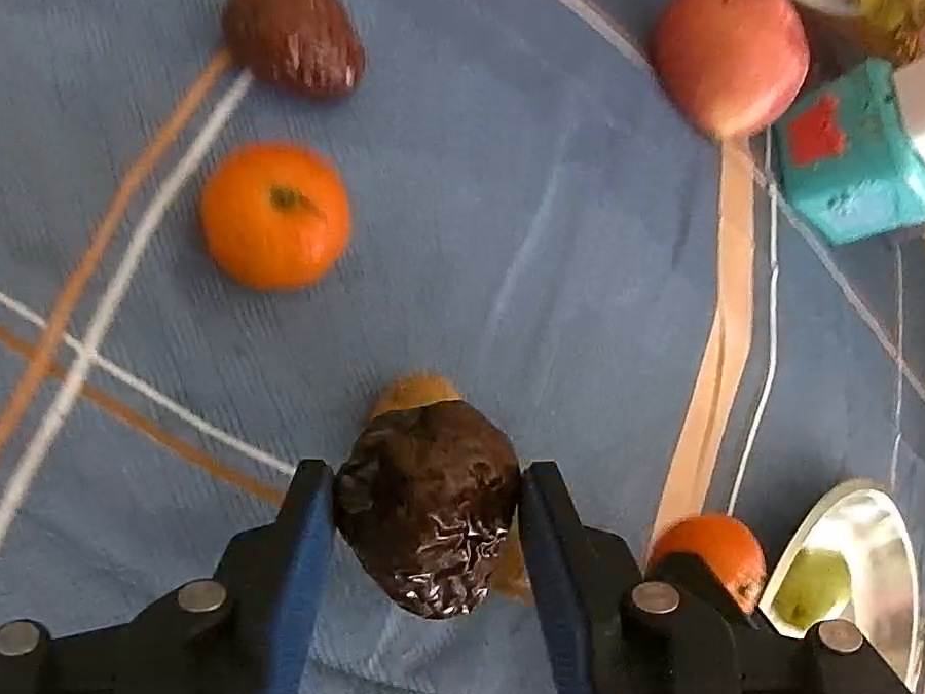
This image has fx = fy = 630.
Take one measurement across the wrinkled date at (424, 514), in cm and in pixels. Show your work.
True span ≈ 3.9 cm
Endpoints: (367, 573), (505, 434)
Span in the image = √((505 - 367)² + (573 - 434)²) = 196 px
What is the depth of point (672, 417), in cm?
21.5
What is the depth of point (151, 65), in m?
0.154
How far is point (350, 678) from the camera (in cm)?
14.5
